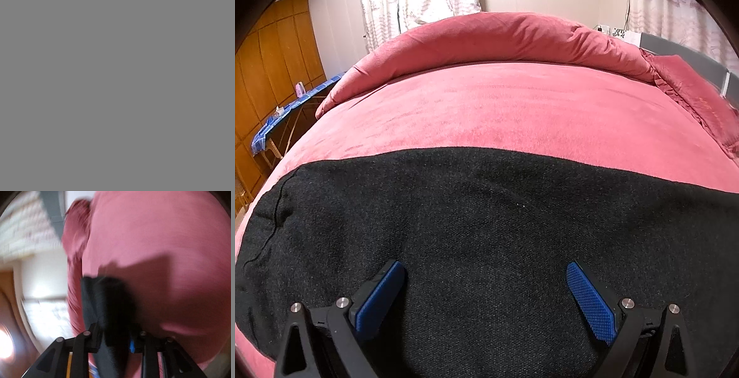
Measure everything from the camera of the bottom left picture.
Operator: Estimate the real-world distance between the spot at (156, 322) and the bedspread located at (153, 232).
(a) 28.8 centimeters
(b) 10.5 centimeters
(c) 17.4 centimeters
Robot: (b)
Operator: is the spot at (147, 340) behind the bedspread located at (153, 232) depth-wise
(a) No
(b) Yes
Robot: (a)
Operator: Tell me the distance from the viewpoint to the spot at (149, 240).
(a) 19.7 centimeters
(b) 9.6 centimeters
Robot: (b)
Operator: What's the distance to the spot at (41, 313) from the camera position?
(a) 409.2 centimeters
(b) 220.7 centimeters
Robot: (b)
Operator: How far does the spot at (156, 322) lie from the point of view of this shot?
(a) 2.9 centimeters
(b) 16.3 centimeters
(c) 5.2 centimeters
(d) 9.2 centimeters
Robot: (d)
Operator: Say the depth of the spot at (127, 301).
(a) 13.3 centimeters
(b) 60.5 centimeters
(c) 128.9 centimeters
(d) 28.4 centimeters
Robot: (a)
